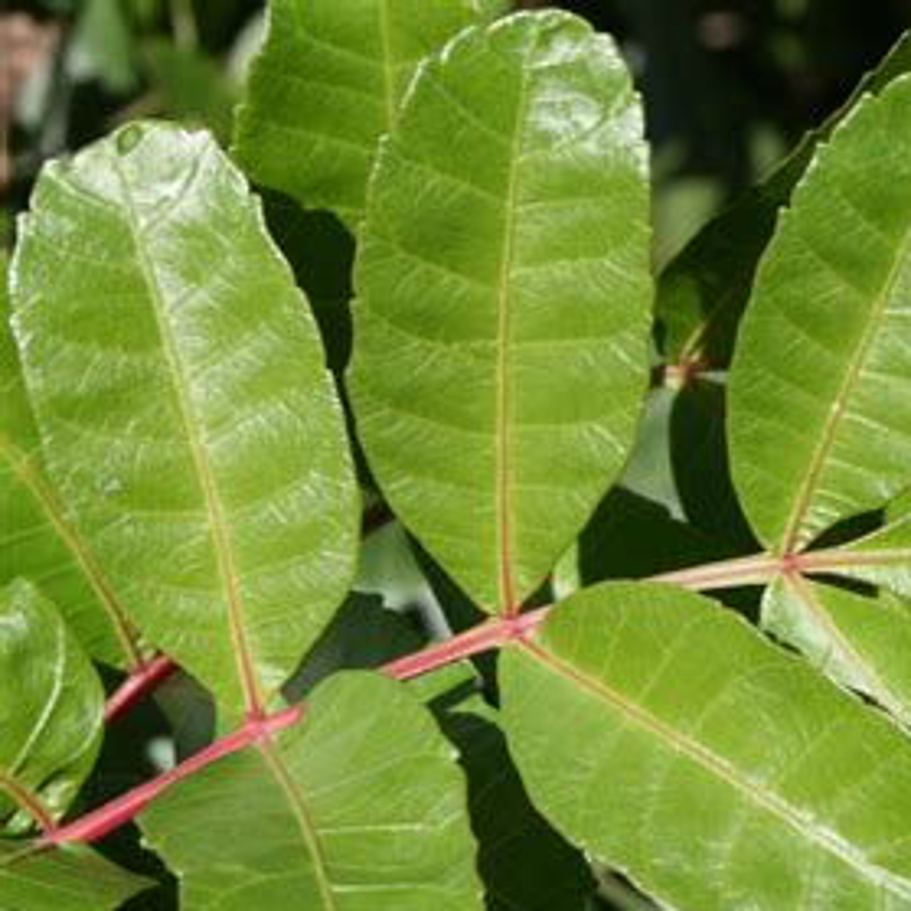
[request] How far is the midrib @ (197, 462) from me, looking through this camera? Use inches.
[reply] 10.9 inches
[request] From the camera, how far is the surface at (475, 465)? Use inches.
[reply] 11.1 inches
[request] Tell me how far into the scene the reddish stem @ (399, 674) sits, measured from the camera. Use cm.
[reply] 28.6 centimeters
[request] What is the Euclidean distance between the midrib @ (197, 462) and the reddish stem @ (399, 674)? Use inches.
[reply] 0.9 inches
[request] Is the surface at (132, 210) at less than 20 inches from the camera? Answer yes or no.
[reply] Yes
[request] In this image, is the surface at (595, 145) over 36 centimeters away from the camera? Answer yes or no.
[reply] No
